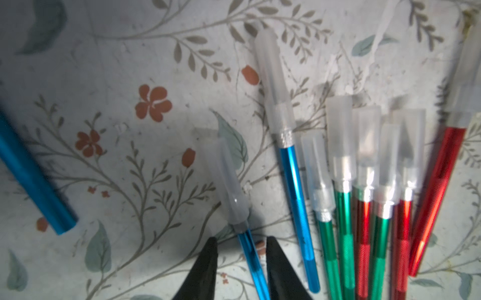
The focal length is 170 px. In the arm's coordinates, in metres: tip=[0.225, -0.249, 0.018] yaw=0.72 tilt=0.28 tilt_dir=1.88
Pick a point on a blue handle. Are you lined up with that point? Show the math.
Blue handle: at (54, 209)
Where the gripper would land: (239, 243)
Offset right in the image: about -0.090 m
Offset up in the image: about 0.025 m
Image right, in the arm's axes = (cos(yaw), sin(yaw)) = (cos(0.72), sin(0.72)) = (0.752, 0.659)
Image up, in the arm's axes = (-sin(yaw), cos(yaw)) = (-0.659, 0.752)
Move = offset right * image right + offset up * image up = -0.090 * (0.752, 0.659) + 0.025 * (-0.659, 0.752) = (-0.084, -0.041) m
New position = tip + move = (0.225, -0.249) + (-0.084, -0.041) = (0.141, -0.290) m
Length of the move = sqrt((-0.084)^2 + (-0.041)^2) = 0.093 m
Lined up (within 0.02 m)? 0.093 >= 0.02, so no
